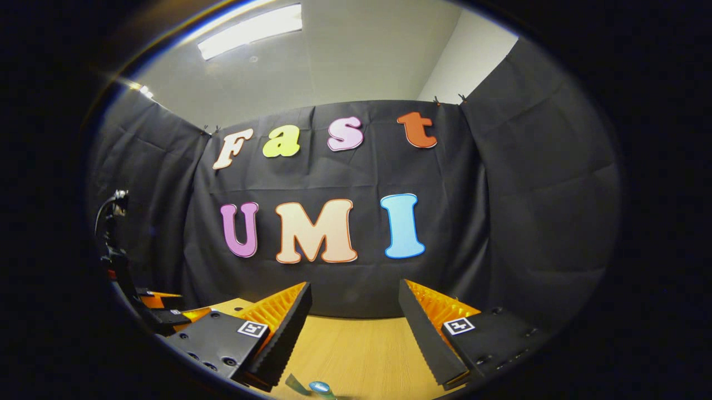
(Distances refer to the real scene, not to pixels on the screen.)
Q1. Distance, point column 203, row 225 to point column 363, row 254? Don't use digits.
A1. Ninety-six centimetres.

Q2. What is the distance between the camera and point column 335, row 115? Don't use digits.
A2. Ninety-three centimetres.

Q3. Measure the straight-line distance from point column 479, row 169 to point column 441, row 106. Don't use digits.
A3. Fifty-four centimetres.

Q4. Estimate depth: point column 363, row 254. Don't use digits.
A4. Seventy-three centimetres.

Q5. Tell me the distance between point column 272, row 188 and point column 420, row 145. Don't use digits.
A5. Seventy-nine centimetres.

